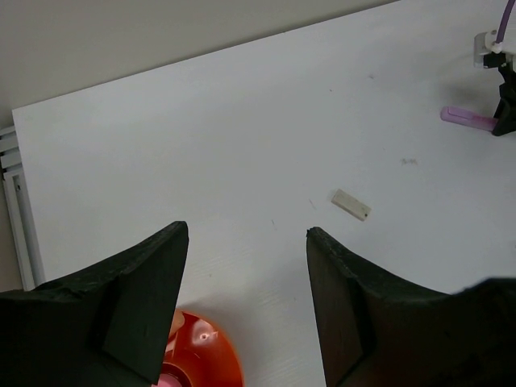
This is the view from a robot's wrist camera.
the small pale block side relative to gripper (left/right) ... right
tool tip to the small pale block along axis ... 21 centimetres
